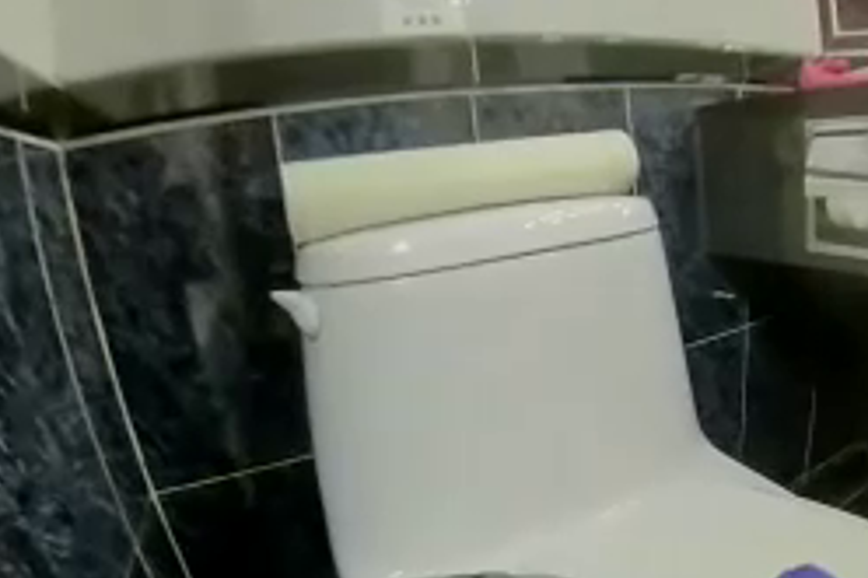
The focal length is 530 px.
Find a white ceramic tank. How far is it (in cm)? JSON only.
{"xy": [498, 376], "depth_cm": 45.4}
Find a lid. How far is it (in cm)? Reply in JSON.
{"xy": [421, 246], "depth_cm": 42.9}
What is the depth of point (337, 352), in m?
0.447
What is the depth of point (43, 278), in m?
0.379
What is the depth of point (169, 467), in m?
0.556
